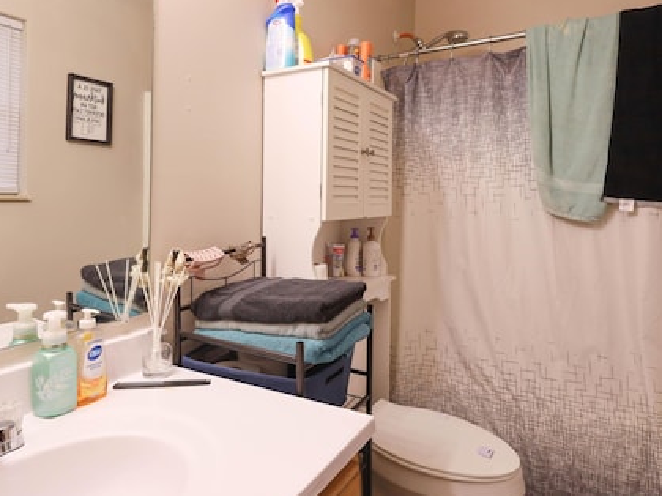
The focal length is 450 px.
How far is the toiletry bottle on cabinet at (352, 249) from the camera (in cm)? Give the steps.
Endpoints: (353, 227), (352, 276)
Real size ≈ 18.3 cm
Size in pixels = √((353 - 352)² + (276 - 227)²) = 49 px
Depth = focal length × real size / size in pixels = 450 × 18.3 / 49 = 168.1 cm
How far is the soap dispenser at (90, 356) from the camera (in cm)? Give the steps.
Endpoints: (90, 308), (90, 403)
Real size ≈ 17.0 cm
Size in pixels = 403 - 308 = 95 px
Depth = focal length × real size / size in pixels = 450 × 17.0 / 95 = 80.5 cm
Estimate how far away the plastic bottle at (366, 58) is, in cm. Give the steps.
Endpoints: (366, 40), (366, 80)
Real size ≈ 13.7 cm
Size in pixels = 80 - 40 = 40 px
Depth = focal length × real size / size in pixels = 450 × 13.7 / 40 = 154.1 cm
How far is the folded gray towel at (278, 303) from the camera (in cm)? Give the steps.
Endpoints: (194, 301), (360, 300)
Real size ≈ 36.6 cm
Size in pixels = √((360 - 194)² + (301 - 300)²) = 166 px
Depth = focal length × real size / size in pixels = 450 × 36.6 / 166 = 99.2 cm
